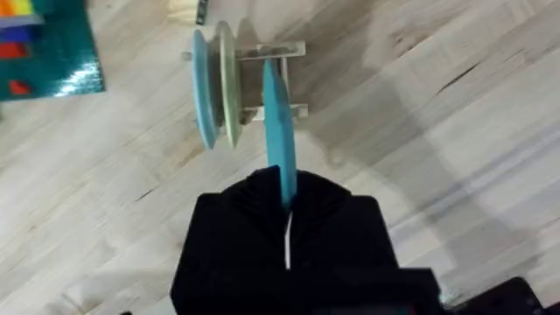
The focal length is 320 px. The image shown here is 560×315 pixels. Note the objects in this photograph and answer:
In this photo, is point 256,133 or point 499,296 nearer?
point 256,133

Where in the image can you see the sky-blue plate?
(280, 131)

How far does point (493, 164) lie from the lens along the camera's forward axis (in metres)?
0.383

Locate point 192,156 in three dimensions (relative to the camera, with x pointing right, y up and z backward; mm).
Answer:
(-114, -4, -402)

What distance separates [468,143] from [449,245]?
0.138 metres

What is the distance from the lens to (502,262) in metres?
0.422

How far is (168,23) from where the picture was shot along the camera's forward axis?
14.18 inches

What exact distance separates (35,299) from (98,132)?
295 millimetres

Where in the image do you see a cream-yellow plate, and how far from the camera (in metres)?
(229, 83), 0.270 metres

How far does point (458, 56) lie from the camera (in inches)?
13.85

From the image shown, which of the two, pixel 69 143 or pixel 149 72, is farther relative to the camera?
pixel 69 143

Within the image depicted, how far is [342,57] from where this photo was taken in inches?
14.14

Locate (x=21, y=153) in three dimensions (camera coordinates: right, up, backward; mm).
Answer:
(-340, -1, -414)

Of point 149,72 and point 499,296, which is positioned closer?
point 149,72

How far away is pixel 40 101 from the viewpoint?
39.4cm

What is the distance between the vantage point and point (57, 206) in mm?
433

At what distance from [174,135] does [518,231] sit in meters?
0.451

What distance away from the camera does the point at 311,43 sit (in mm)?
357

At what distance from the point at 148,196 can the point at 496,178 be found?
439 mm

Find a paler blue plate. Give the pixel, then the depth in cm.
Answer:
[202,87], 26.4 cm
